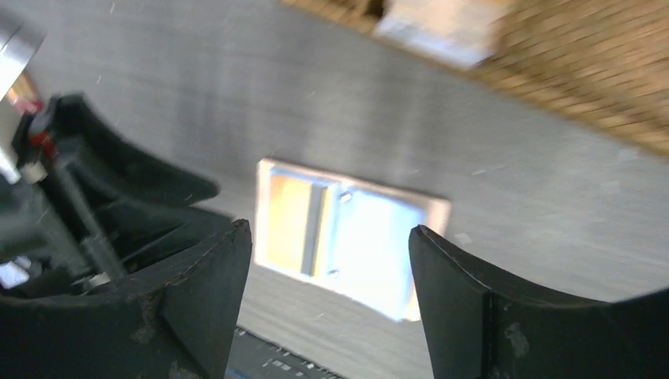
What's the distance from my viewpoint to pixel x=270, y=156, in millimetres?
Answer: roughly 293 mm
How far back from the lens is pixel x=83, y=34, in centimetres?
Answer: roughly 33.6 cm
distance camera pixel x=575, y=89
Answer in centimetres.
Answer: roughly 20.4 cm
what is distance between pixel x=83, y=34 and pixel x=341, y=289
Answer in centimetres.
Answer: roughly 35.4 cm
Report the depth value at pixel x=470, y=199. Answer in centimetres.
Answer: roughly 24.2 cm
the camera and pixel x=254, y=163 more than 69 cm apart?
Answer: no
